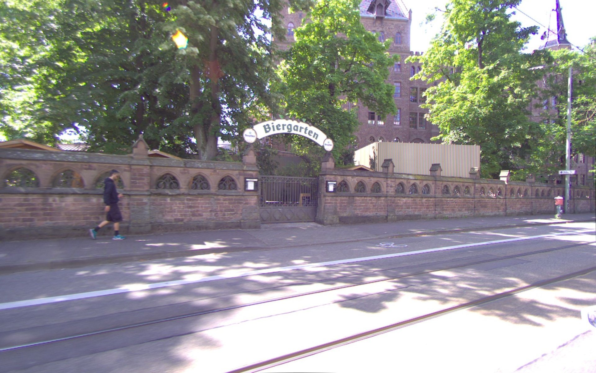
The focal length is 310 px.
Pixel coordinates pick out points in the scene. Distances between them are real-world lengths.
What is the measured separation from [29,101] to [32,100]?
114 millimetres

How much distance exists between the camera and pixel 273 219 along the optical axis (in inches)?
480

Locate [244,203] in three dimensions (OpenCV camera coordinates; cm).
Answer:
(-198, 50, 1085)

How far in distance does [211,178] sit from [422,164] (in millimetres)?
15257

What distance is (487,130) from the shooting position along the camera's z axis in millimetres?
23108

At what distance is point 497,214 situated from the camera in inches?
720

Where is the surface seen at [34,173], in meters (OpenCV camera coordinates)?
(-7.03, -0.39, 8.08)

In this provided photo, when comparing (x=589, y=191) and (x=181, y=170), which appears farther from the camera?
(x=589, y=191)

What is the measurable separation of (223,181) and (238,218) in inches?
63.5

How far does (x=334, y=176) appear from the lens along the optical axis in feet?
42.7

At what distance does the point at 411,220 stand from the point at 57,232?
13128 mm

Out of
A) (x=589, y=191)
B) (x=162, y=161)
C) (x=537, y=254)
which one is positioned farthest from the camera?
(x=589, y=191)

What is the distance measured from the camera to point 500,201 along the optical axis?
1976cm

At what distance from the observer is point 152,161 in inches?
373

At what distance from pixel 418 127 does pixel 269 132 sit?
1443 inches

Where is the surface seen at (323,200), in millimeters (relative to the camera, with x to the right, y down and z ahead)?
(973, 447, 12613)

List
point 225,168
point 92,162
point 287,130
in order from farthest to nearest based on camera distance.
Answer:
point 287,130 > point 225,168 > point 92,162

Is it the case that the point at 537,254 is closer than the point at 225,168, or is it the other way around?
the point at 537,254

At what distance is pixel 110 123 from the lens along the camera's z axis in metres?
12.9

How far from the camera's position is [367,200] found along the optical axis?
45.6 ft

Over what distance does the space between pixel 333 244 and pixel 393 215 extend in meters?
6.78

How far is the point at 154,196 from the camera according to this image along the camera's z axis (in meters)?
9.47

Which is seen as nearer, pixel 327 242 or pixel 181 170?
pixel 327 242
